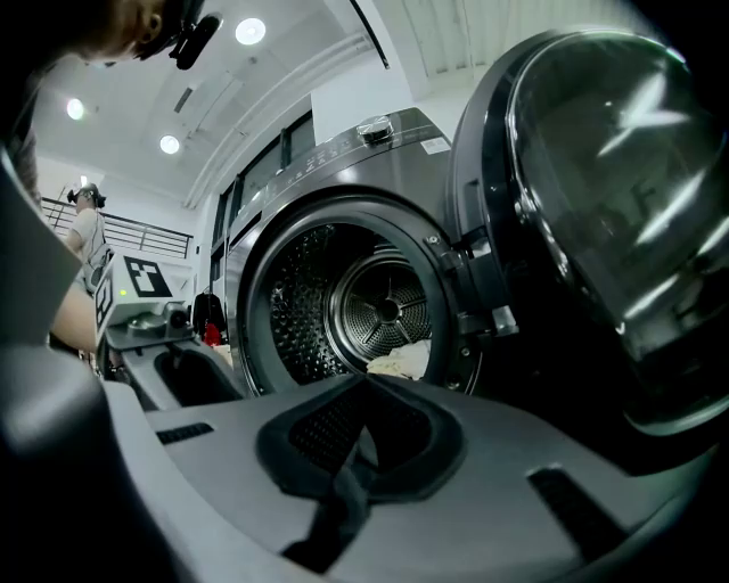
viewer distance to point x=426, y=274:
20.9 cm
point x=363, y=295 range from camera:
75.1 cm
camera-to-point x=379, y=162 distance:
23.6 cm
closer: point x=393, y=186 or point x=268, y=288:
point x=393, y=186
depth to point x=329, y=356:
70.3 cm
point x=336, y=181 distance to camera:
25.9 cm
